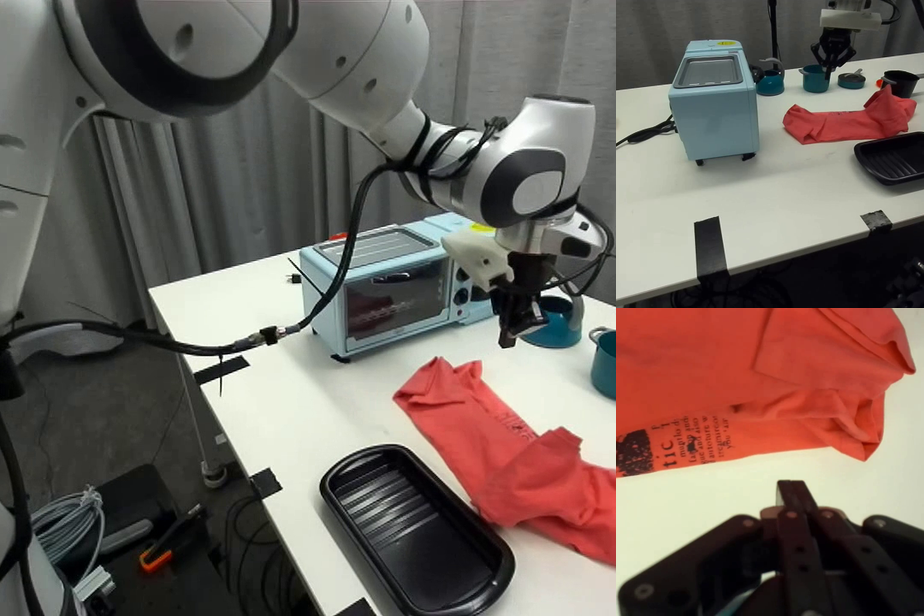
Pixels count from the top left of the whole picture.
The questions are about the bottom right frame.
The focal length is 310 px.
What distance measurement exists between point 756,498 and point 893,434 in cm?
15.1

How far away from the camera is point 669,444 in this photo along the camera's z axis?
274mm

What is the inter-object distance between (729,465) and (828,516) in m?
0.186

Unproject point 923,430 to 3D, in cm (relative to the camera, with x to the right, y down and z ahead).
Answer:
(15.2, -3.1, 33.6)

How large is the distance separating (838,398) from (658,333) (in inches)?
5.91

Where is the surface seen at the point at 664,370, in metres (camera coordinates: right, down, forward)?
(-0.080, -0.070, 0.231)

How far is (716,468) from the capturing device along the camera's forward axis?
30.1cm

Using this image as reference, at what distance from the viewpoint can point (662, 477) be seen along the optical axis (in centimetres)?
29.3

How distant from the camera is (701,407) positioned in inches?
9.82

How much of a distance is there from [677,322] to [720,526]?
179 millimetres

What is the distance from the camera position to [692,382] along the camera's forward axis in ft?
0.783

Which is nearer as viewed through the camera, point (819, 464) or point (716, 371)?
point (716, 371)

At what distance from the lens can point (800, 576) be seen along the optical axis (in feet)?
0.286

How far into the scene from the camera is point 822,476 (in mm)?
330

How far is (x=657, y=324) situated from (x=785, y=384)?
107 mm

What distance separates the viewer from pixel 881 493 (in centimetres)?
35.3

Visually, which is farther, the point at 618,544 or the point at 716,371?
the point at 618,544

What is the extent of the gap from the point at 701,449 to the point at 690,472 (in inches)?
1.22

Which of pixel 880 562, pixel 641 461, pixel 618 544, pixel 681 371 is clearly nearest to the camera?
pixel 880 562

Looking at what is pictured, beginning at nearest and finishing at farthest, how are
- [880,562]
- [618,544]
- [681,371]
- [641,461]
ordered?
[880,562] → [681,371] → [641,461] → [618,544]

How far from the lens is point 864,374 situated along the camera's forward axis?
0.253m

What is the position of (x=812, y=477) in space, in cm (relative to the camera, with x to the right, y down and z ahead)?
(4.2, 1.6, 32.8)
